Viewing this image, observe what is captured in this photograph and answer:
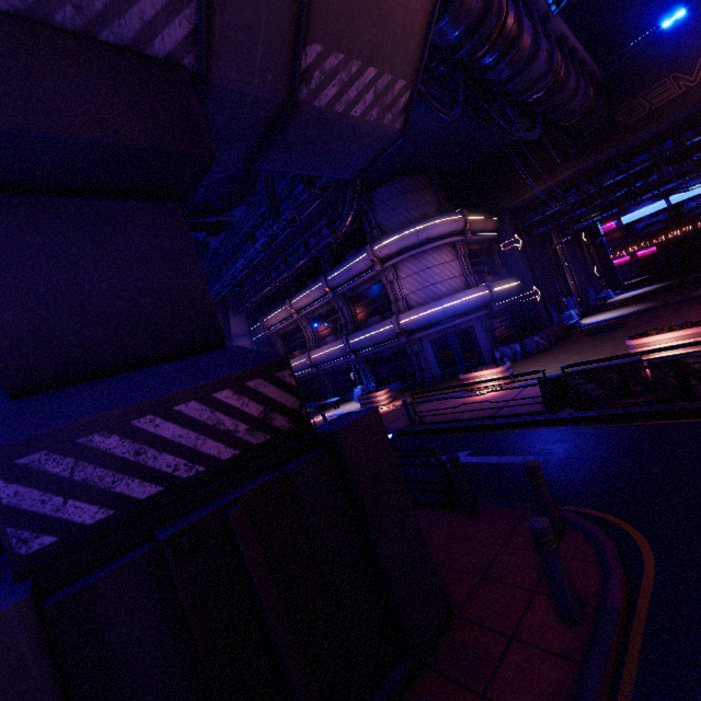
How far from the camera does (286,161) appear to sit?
6875 millimetres

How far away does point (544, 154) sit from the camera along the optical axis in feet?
70.2

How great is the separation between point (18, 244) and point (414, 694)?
576 cm

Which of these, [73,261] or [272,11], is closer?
[73,261]

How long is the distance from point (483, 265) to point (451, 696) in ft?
78.6

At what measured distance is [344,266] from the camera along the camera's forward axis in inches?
914

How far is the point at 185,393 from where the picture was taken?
3.44 m

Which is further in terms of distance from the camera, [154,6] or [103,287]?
[154,6]

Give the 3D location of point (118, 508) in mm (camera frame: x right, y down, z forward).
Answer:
(-1923, 1314, 2910)

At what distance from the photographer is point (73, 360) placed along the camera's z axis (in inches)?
129

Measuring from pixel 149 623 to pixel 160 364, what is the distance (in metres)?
2.23

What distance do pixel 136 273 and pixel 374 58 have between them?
5445 mm

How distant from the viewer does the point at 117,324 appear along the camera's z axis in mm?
3566

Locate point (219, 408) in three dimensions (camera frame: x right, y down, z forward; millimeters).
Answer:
(-1352, 594, 3619)

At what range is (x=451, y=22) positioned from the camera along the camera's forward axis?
29.3ft

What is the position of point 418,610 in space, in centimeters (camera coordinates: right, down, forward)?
(78, 296, 399)

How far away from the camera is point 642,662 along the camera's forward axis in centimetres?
328

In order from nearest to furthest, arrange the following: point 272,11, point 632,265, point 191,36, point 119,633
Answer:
point 119,633
point 191,36
point 272,11
point 632,265

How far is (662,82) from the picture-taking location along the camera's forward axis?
56.7ft

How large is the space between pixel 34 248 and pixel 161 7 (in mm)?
3055

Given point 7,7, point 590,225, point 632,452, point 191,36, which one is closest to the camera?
point 7,7

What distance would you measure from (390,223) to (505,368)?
11464 millimetres

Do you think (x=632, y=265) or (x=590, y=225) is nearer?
(x=590, y=225)
